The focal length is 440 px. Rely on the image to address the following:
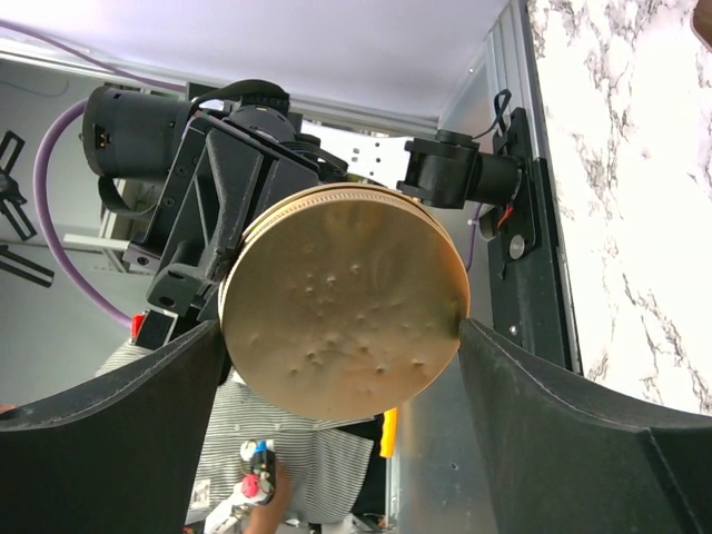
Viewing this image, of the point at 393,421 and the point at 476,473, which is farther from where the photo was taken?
the point at 393,421

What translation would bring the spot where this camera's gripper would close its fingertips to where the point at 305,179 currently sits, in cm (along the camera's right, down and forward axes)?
(-1.8, -6.0, 5.0)

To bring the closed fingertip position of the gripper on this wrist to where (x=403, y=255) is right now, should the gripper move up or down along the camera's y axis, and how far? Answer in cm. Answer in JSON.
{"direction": "up", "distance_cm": 2.4}

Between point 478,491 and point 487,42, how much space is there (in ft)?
2.178

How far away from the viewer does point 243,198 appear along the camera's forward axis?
160 mm

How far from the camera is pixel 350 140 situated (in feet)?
1.762

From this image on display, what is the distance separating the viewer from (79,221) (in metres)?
2.198

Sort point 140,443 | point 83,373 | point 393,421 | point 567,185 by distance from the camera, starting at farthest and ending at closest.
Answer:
point 83,373 > point 393,421 > point 567,185 > point 140,443

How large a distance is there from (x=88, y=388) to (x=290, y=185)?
0.120 meters

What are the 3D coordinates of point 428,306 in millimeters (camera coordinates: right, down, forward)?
(23, 12, 145)

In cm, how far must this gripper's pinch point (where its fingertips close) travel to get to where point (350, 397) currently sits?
2.7

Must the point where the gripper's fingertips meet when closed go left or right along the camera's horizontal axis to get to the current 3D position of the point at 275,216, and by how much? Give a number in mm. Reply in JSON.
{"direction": "left", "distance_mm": 20}

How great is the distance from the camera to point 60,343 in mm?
2132

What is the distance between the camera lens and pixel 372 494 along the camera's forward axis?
3.277 feet

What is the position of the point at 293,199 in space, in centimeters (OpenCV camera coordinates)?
(-2.0, -2.1, 13.5)

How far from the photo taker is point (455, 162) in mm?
505

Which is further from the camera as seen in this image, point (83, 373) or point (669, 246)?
point (83, 373)

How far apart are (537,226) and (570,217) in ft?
0.143

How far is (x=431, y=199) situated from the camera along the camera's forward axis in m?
0.517

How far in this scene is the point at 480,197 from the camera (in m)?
0.550

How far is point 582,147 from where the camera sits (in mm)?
458

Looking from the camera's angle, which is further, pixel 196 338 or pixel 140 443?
pixel 196 338

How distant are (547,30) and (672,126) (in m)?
0.263

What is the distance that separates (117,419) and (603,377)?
1.346 feet

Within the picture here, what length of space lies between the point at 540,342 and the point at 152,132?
42.2cm

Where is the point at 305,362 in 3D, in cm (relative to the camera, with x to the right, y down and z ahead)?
(-1.8, 3.1, 14.8)

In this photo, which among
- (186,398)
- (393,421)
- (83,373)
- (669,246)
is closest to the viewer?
(186,398)
